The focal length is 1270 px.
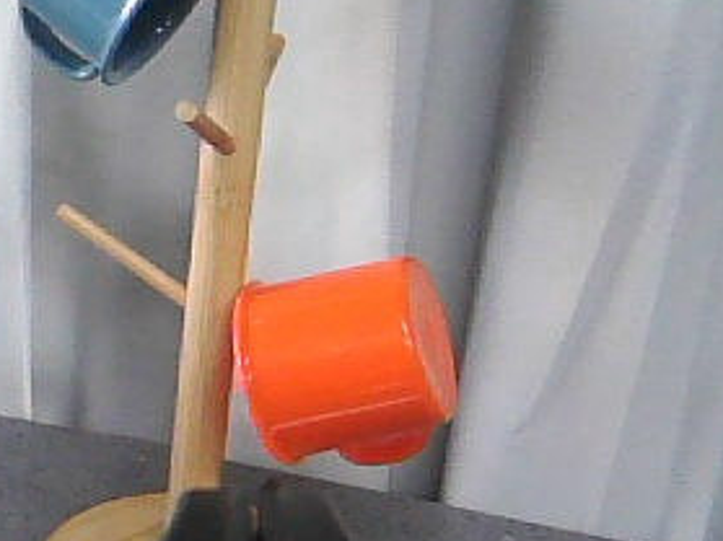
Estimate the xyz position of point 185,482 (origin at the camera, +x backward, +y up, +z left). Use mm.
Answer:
(-549, -92, 76)

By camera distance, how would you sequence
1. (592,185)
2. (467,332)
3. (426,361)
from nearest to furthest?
(426,361)
(592,185)
(467,332)

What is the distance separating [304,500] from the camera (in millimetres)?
112

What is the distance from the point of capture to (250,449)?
0.67 meters

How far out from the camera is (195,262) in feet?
1.62

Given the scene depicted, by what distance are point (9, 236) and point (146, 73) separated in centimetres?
11.0

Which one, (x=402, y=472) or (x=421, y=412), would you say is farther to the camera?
(x=402, y=472)

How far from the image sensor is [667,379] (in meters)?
0.61

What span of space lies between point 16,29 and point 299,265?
178mm

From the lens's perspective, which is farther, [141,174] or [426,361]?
[141,174]

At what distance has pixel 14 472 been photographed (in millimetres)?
623

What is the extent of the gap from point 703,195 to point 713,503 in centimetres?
16.1

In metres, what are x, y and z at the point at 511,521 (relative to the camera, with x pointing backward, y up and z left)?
(-0.647, -0.125, -0.074)

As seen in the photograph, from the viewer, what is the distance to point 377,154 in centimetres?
58.4

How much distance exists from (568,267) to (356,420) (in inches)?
6.19

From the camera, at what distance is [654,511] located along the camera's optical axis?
0.65 m

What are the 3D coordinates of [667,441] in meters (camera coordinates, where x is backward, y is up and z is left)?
(-0.629, -0.082, -0.145)

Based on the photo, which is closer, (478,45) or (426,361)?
(426,361)

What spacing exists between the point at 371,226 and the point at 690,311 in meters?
0.15

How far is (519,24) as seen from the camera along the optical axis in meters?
0.59

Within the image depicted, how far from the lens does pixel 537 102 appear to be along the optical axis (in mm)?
584

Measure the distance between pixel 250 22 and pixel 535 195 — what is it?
0.19m

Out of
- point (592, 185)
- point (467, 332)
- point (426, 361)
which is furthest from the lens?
point (467, 332)
